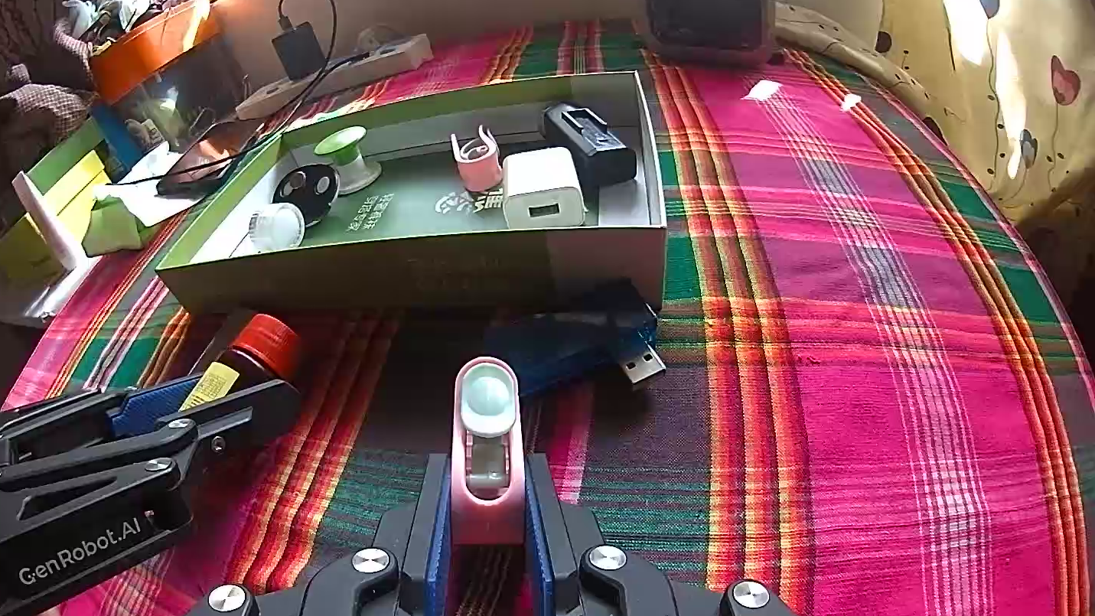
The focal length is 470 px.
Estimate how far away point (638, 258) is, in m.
0.142
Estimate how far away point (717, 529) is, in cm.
10.7
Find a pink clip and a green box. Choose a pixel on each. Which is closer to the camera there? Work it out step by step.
Pink clip: pixel (486, 450), depth ≈ 11.8 cm
Green box: pixel (444, 252), depth ≈ 15.8 cm
Depths: 11.8 < 15.8
Answer: pink clip
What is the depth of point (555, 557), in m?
0.079
